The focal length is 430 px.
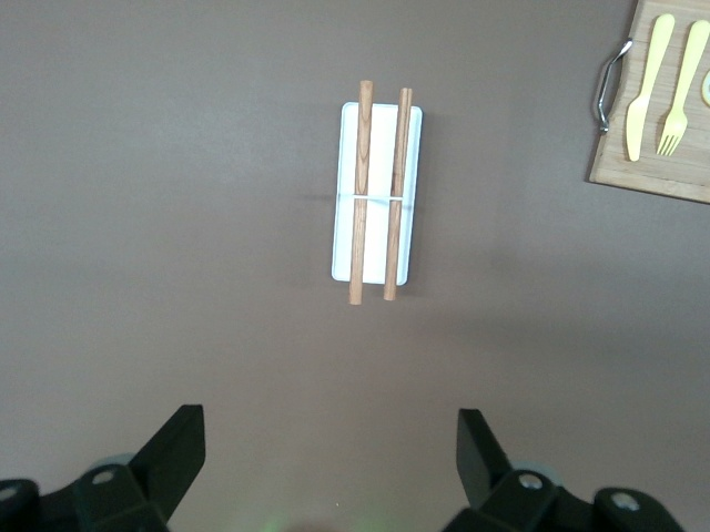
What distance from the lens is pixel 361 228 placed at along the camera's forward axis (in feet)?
1.54

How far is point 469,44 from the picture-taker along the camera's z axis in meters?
0.55

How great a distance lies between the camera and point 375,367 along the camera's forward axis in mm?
636

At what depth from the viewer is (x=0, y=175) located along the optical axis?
608 mm

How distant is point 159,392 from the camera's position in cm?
65.8

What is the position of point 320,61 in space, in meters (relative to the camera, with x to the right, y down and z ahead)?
(-0.051, -0.276, 0.564)

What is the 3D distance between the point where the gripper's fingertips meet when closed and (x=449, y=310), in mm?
474

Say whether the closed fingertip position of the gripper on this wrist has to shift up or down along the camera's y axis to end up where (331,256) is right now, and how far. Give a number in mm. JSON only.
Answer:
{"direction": "up", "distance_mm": 82}

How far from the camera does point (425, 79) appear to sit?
1.846 ft

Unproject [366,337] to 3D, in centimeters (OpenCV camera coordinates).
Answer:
(1.2, 9.7, 62.9)

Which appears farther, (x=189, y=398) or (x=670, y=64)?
(x=189, y=398)

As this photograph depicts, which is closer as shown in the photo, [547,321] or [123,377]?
[547,321]

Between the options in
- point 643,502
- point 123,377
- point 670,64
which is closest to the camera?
point 643,502

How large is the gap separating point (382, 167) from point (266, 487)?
0.52m

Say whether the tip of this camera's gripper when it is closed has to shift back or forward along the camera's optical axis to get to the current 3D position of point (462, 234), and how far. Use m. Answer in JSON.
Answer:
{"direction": "forward", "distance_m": 0.432}

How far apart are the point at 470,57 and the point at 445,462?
583 millimetres

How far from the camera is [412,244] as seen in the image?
60.2 centimetres

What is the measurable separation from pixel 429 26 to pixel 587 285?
411 millimetres

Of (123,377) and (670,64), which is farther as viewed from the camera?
(123,377)

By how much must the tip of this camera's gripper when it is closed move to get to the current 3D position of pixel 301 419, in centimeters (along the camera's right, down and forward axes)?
(-7.7, 16.5, 49.2)

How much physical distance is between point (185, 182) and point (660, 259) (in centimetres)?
67.0

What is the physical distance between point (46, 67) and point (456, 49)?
552 mm

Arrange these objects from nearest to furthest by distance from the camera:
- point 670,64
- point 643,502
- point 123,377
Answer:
point 643,502, point 670,64, point 123,377

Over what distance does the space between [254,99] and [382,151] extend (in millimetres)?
185

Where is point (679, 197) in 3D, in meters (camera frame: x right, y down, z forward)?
(0.428, -0.097, 0.568)

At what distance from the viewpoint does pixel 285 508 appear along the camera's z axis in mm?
685

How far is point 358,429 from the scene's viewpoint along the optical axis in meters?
0.66
